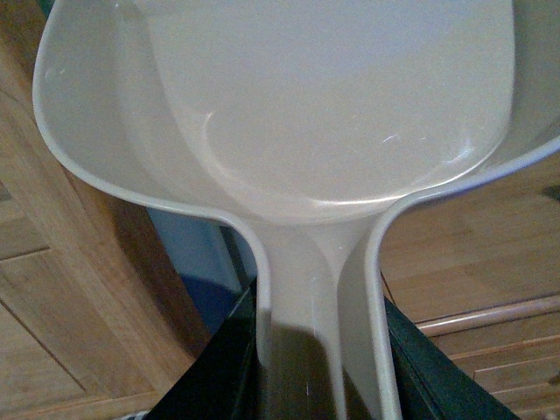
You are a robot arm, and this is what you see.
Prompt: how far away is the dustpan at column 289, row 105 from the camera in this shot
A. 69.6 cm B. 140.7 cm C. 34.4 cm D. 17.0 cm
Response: D

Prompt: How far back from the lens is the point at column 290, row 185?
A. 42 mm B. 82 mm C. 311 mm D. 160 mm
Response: D

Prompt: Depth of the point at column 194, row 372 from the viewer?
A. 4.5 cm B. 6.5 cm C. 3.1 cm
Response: B

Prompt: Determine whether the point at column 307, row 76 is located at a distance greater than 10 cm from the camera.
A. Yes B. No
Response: A

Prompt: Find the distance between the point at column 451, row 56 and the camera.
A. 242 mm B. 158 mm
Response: B

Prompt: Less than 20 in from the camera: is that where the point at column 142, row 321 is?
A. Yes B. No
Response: A

